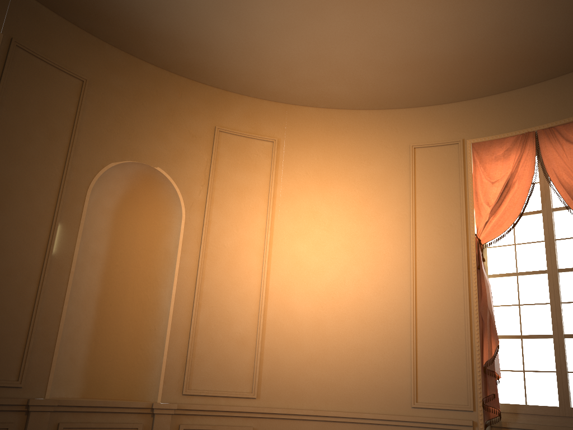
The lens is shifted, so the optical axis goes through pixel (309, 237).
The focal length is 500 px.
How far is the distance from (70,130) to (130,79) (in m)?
0.90

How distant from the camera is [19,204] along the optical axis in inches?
161

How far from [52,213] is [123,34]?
1878mm

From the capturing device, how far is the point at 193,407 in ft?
15.1

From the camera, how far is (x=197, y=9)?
4437 millimetres

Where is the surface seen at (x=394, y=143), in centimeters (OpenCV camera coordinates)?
(97, -108, 567)

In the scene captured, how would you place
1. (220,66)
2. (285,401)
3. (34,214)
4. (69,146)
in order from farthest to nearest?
(220,66)
(285,401)
(69,146)
(34,214)

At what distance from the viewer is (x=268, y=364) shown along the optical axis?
16.2ft

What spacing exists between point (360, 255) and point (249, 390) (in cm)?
179

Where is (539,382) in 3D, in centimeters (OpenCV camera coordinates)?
(213, 134, 460)

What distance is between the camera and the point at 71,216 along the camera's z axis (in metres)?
4.41

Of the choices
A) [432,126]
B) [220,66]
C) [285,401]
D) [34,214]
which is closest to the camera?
[34,214]

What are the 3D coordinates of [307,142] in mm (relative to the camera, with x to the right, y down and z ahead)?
(-22, -1099, 5715)

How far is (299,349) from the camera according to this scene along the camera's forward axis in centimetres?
503

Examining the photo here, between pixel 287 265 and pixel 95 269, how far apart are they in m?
1.91

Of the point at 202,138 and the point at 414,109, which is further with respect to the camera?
the point at 414,109

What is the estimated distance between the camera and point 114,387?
475cm

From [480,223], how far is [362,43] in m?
2.15

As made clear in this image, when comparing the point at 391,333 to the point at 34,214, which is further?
the point at 391,333

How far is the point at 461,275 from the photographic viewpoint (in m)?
5.01

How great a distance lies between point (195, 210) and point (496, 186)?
3.12 meters

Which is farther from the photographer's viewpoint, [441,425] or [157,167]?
[157,167]

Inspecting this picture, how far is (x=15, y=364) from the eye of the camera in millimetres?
3905
